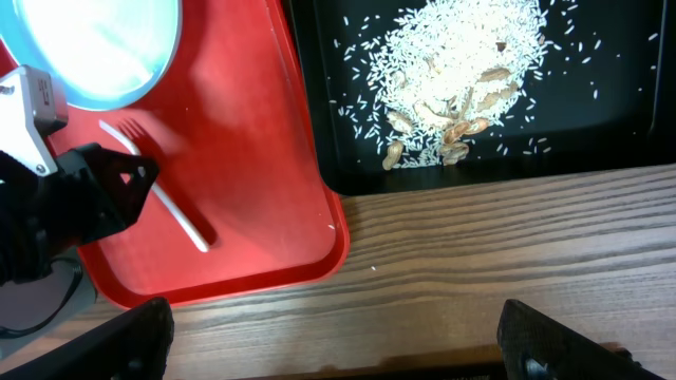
whats the distance gripper tips -> the black tray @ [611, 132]
Measure in cm.
=> 29 cm.
